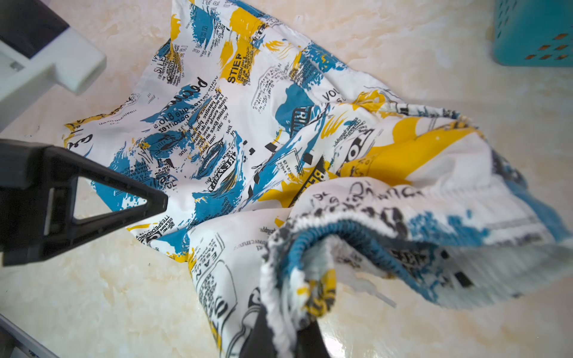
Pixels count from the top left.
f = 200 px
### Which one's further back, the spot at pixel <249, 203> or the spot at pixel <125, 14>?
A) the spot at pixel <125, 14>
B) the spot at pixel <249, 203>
A

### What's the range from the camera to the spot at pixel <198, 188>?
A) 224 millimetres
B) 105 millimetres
A

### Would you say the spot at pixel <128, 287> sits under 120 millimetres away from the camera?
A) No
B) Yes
A

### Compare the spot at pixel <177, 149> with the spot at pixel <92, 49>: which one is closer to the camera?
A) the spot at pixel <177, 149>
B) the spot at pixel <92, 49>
B

